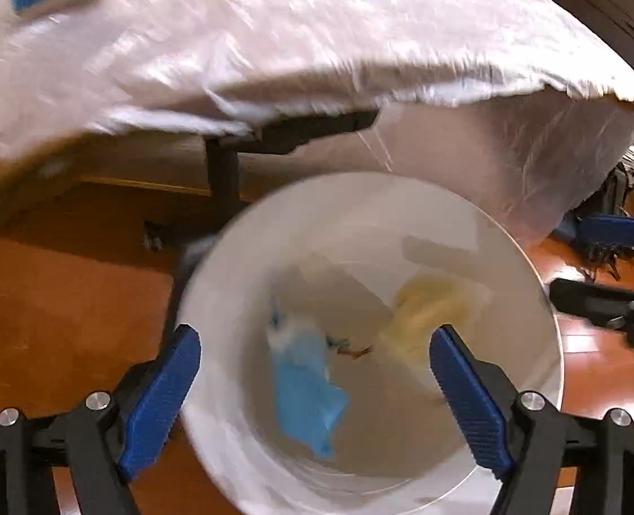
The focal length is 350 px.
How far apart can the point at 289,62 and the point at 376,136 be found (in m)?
0.620

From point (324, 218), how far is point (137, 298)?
831 millimetres

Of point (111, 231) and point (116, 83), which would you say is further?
point (111, 231)

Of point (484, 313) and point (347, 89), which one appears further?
point (484, 313)

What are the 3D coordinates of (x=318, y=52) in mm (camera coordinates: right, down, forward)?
(0, -52, 77)

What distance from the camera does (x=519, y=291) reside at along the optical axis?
23.8 cm

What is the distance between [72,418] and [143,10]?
12.3 cm

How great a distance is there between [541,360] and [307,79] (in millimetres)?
256

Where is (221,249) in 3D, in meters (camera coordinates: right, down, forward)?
(-0.065, -0.005, 0.229)

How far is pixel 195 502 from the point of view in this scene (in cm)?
63.9

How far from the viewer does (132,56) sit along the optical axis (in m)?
0.069

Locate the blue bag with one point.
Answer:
[305,386]

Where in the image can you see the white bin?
(509,247)

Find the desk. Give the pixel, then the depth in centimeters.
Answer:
(259,45), 7.6 centimeters

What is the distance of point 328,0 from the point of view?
0.099 metres

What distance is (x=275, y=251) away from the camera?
0.267 metres

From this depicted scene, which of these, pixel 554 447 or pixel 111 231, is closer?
pixel 554 447

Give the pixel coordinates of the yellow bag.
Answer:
(421, 319)

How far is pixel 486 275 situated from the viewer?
0.257m

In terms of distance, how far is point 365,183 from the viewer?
0.256 meters

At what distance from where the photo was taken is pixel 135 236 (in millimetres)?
969
